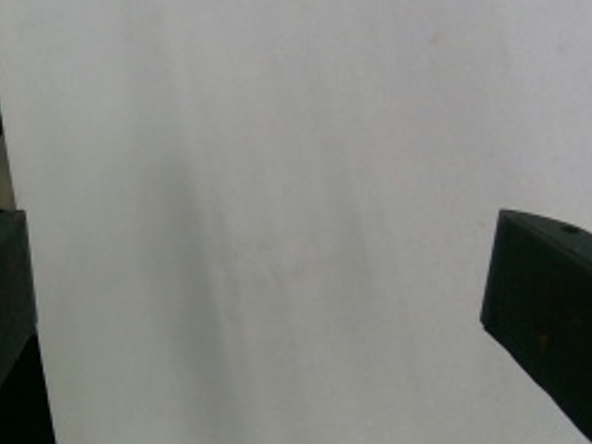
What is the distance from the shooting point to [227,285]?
16.0 centimetres

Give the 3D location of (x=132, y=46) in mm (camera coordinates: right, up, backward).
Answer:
(-52, 56, -158)

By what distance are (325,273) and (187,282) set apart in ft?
0.140

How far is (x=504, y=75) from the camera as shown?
16.6 centimetres

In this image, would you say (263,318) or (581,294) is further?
(263,318)

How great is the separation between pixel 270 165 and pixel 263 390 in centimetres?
6.9

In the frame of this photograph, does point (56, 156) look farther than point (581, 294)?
Yes

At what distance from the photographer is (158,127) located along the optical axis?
0.520ft

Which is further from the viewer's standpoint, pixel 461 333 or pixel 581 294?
pixel 461 333

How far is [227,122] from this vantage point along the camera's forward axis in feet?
0.525

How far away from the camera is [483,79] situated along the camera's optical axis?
165mm

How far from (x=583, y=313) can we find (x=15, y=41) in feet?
0.545

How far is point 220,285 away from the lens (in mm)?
160

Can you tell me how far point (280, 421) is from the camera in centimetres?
16.1

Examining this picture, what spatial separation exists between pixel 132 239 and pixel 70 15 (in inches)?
2.98

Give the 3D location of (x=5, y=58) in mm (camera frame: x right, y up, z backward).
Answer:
(-94, 53, -154)

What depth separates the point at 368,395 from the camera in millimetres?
163

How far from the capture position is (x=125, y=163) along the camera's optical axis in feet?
0.518

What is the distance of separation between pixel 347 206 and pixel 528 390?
0.075 meters

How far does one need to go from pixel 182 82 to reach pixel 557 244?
11.4 centimetres

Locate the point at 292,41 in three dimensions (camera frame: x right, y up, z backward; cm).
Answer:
(-0.1, 5.6, -16.1)
